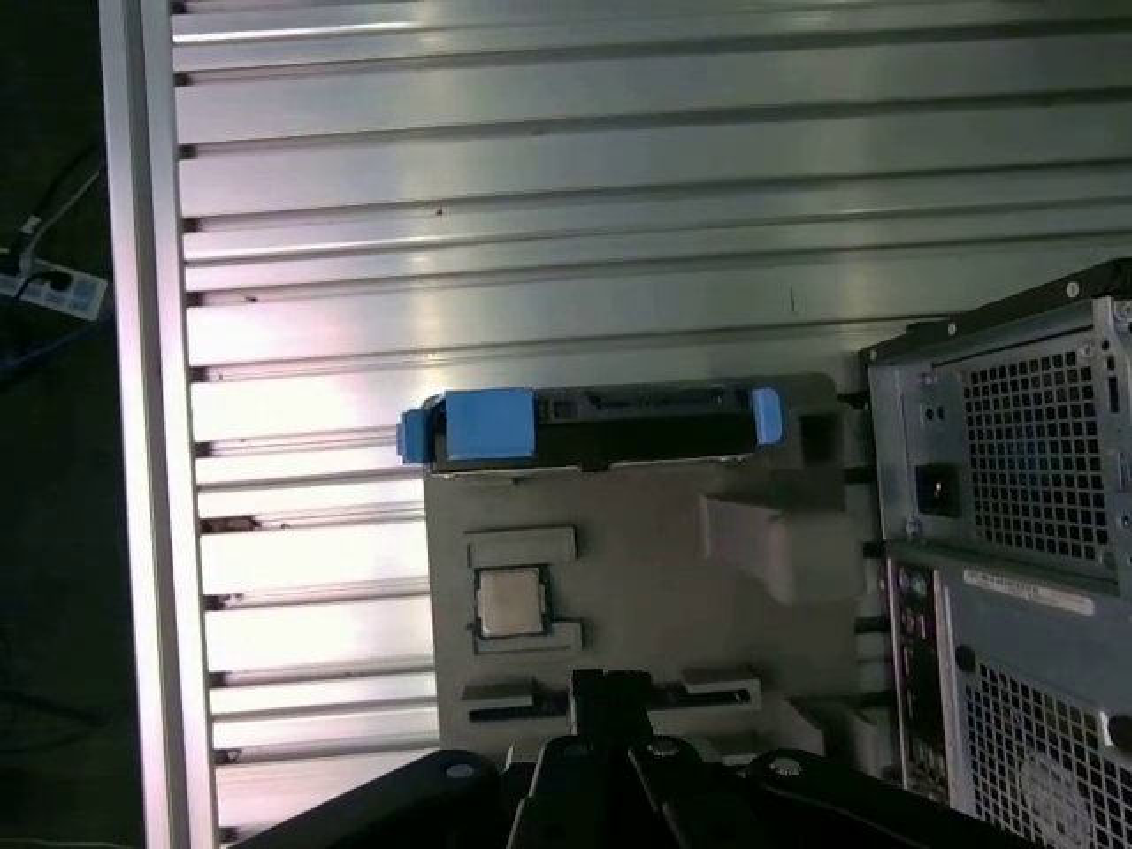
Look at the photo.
If fog creeps into the image from the top edge, which of the disk or the processor chip at x=510, y=604 is swallowed first? -> The disk.
Would the processor chip at x=510, y=604 need a longer hook than the disk to pull it in to the camera? -> Yes.
